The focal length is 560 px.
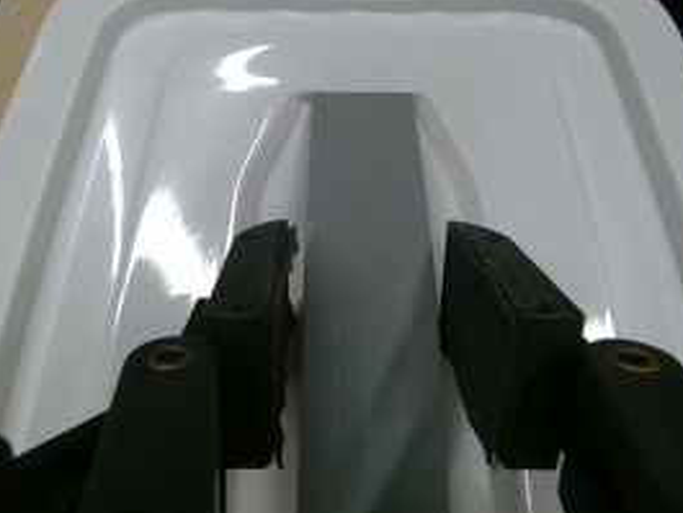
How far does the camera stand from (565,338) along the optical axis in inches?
3.03

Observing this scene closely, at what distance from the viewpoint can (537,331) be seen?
0.251ft

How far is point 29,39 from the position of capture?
32.2cm

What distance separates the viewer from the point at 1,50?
31.7 centimetres

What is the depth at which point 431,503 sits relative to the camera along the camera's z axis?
0.304ft

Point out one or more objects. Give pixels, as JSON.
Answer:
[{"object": "grey handle", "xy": [364, 189]}, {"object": "white lid", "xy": [96, 189]}]
